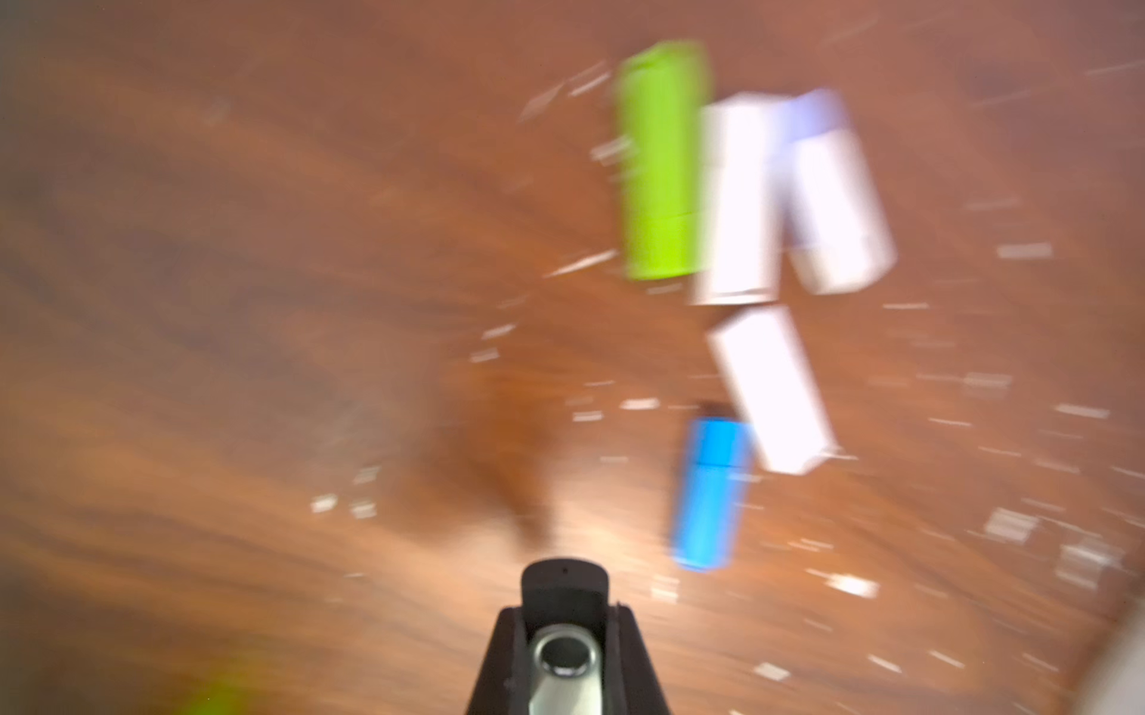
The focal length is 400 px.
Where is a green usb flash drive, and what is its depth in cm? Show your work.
Pixel: (665, 90)
Opposite edges: (623, 160), (699, 160)
Apparent size = 699 − 623 = 76 px
Physical size ≈ 2.2 cm
Distance from the camera = focal length × physical size / apparent size = 400 × 2.2 / 76 = 11.6 cm
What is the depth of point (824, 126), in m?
0.130
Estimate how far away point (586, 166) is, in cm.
11.9
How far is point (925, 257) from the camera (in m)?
0.149
